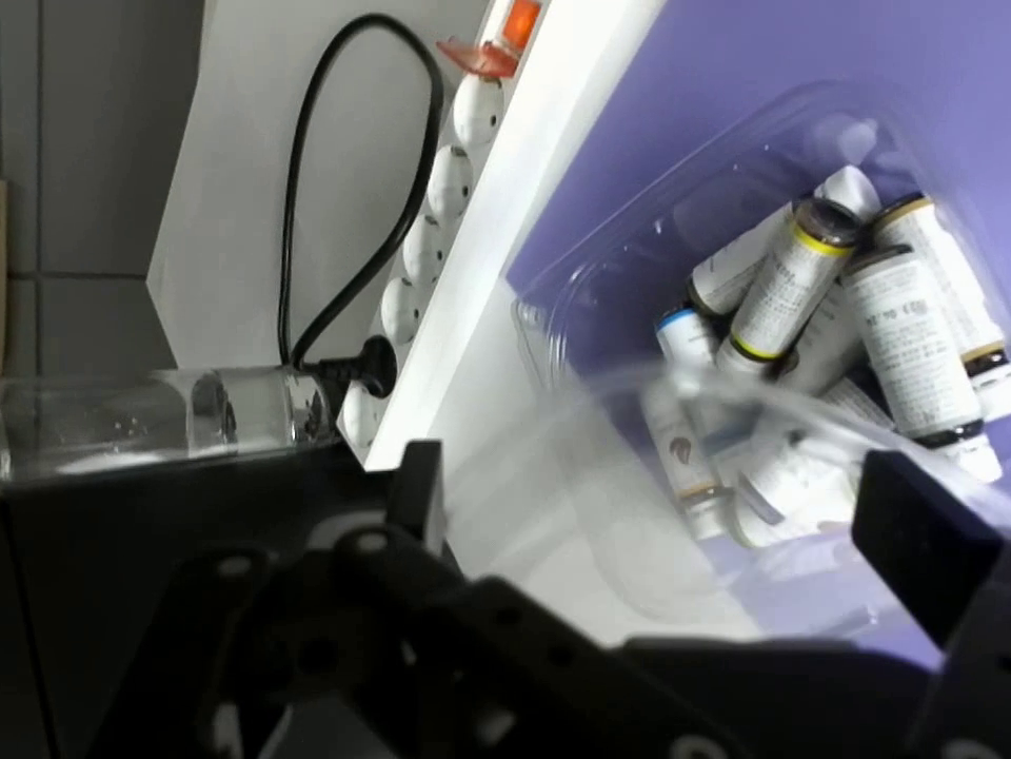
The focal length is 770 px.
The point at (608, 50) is 0.000 m above the work surface.
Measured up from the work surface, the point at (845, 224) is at 0.037 m.
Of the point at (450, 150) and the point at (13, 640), the point at (13, 640) is higher.
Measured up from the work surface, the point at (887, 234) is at 0.036 m.
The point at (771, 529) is 0.024 m above the work surface.
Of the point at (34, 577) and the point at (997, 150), the point at (34, 577) is higher.
